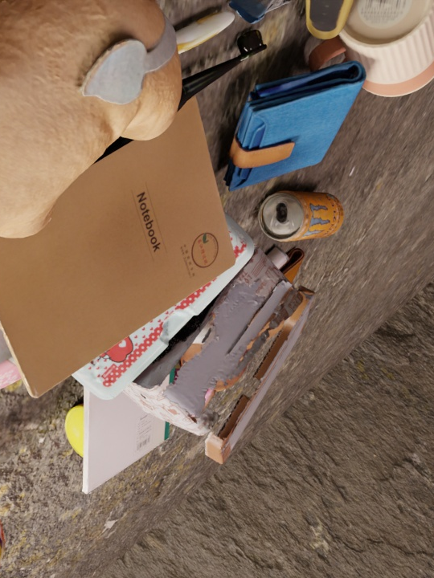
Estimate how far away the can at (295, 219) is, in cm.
88.7
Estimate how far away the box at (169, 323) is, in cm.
66.4
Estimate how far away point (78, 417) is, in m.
0.94
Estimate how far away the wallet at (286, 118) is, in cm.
63.7
